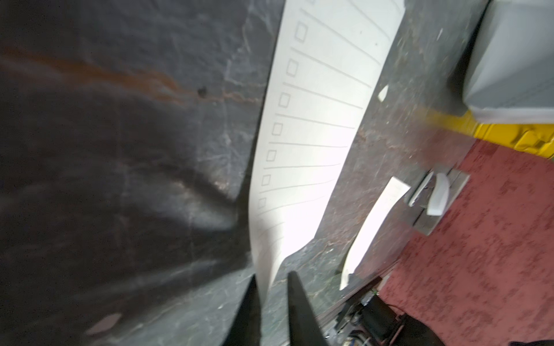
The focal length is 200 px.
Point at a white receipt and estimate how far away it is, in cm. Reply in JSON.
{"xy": [395, 190], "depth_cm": 22.4}
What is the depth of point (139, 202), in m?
0.056
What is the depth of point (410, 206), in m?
0.341
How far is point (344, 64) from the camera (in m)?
0.081
